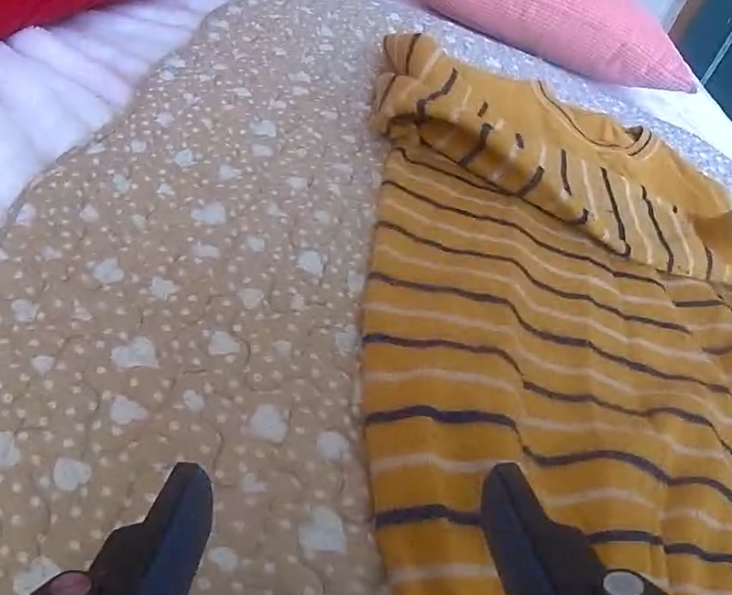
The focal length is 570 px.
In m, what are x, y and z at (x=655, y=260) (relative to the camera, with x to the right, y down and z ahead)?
(0.213, -0.029, 0.377)

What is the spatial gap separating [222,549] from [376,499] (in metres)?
0.06

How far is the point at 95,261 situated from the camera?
0.23m

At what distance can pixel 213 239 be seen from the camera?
0.889 ft

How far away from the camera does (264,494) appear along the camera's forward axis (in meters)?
0.19

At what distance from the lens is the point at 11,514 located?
0.15 m

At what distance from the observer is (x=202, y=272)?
0.26 m

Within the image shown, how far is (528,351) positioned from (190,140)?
22.7 centimetres

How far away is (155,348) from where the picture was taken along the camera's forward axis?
21.6cm

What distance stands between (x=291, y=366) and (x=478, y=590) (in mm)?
119

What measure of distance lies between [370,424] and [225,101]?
0.25 m

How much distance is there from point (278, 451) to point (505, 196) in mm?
252

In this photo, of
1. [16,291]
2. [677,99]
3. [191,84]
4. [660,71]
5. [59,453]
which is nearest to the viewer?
[59,453]

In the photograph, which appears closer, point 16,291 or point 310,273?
point 16,291

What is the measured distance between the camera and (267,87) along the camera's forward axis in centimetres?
39.3

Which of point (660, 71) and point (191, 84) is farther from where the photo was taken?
point (660, 71)

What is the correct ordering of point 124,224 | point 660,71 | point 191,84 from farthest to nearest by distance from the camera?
point 660,71 > point 191,84 > point 124,224

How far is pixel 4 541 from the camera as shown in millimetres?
145

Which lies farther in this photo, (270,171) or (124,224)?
(270,171)

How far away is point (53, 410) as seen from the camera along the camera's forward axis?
180mm

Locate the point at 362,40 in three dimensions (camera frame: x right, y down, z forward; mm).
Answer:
(-2, -247, 505)

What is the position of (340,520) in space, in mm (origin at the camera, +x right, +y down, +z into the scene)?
(-9, 80, 192)

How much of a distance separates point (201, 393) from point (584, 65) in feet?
2.17
